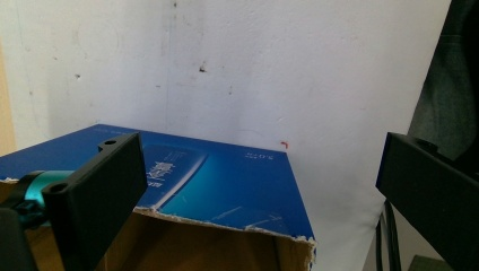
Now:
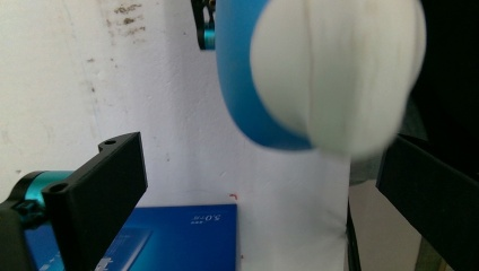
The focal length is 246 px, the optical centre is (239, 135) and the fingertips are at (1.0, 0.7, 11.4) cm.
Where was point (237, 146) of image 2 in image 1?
[302, 92]
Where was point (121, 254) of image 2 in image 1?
[182, 164]
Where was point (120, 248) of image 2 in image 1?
[179, 160]
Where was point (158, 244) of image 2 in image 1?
[214, 168]
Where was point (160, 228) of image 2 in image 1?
[216, 155]
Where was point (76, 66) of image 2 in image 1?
out of view
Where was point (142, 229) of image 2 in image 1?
[198, 151]
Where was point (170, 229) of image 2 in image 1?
[226, 157]
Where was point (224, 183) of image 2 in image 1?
[278, 129]
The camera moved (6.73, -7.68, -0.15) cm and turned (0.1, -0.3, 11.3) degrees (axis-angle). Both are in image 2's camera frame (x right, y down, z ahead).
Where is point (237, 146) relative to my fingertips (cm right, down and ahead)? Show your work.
Match in image 1: (302, 92)
Lens distortion: small
With the camera's turn undone = (302, 92) rotated by (-0.1, 0.3, -11.3) degrees = (294, 81)
Shift in y = 81 - 146 = -65 px
Pixels from centre = 81 - 135 = -54 px
Depth = (focal length · move down - pixels from centre · move ahead) / shift = (246 · (-7.68) - (-54) · (-0.15)) / (-65) = (-1889.28 - 8.1) / (-65) = -1897.38 / (-65) = 29.2 cm
Right of the camera = (x - centre x) · depth / focal length = (237 - 239) · 29.2 / 246 = -0.2 cm
Down from the camera = (y - centre y) · depth / focal length = (146 - 135) · 29.2 / 246 = 1.3 cm
Offset = (right, down, depth) - fingertips = (-0.2, 1.3, 29.2) - (1.0, 0.7, 11.4) = (-1.2, 0.6, 17.8) cm
Would the fingertips close on that exact spot? no
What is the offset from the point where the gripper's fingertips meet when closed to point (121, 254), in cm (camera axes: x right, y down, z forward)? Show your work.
Match in image 1: (182, 164)
Lens distortion: small
With the camera's turn undone = (182, 164) rotated by (-0.1, 0.3, -11.3) degrees = (190, 175)
Shift in y = 175 - 254 = -79 px
Pixels from centre = 175 - 135 = 40 px
Depth = (focal length · move down - pixels from centre · move ahead) / shift = (246 · (-7.68) - 40 · (-0.15)) / (-79) = (-1889.28 - (-6)) / (-79) = -1883.28 / (-79) = 23.8 cm
Right of the camera ≈ -11.6 cm
Down from the camera ≈ 11.6 cm
Offset = (right, down, depth) - fingertips = (-11.6, 11.6, 23.8) - (1.0, 0.7, 11.4) = (-12.6, 10.9, 12.4) cm
Would the fingertips close on that exact spot? no
